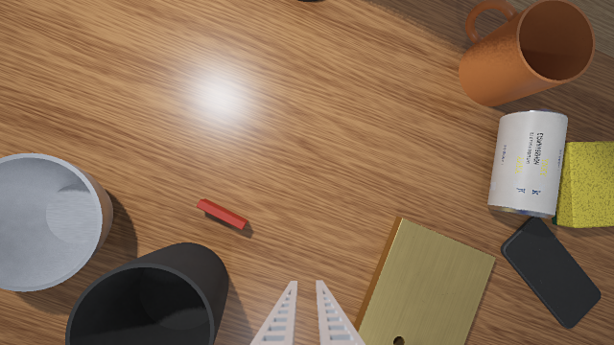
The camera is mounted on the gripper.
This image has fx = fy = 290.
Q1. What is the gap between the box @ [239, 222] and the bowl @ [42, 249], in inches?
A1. 3

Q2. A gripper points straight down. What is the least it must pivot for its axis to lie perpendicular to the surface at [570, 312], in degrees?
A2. 0

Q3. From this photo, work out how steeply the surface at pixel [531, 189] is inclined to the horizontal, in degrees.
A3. 27

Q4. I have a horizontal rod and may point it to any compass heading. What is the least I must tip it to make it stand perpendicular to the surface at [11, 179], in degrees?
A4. 20

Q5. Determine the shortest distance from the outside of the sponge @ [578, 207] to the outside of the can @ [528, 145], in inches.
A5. 1

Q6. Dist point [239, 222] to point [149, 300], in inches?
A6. 5

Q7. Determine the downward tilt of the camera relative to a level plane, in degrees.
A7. 84

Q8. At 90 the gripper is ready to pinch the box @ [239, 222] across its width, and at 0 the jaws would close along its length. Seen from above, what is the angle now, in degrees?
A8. 28

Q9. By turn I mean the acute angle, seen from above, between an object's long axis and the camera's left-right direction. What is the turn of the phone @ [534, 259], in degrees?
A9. 49

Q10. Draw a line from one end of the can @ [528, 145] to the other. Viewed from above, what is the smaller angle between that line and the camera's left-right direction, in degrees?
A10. 80

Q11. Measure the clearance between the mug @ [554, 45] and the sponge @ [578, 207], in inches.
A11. 3

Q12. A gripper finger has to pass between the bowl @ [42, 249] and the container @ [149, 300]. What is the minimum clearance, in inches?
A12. 1

